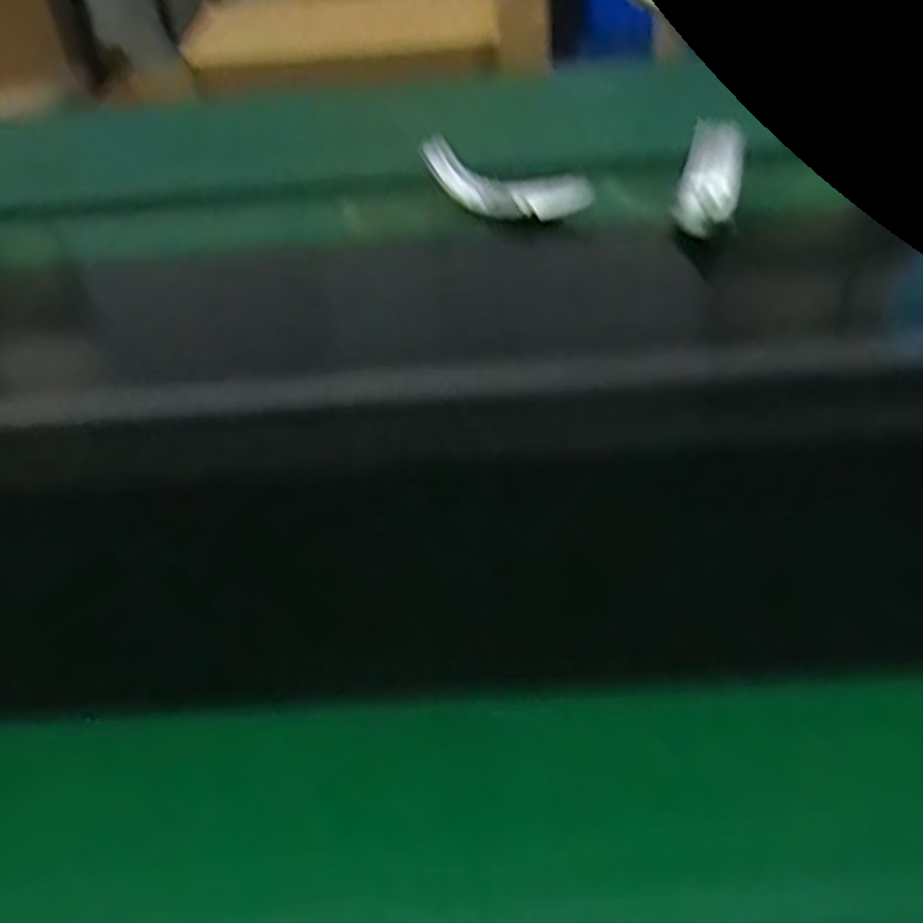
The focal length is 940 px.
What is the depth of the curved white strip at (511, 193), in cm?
96.3
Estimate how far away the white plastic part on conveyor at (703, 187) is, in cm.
95.6
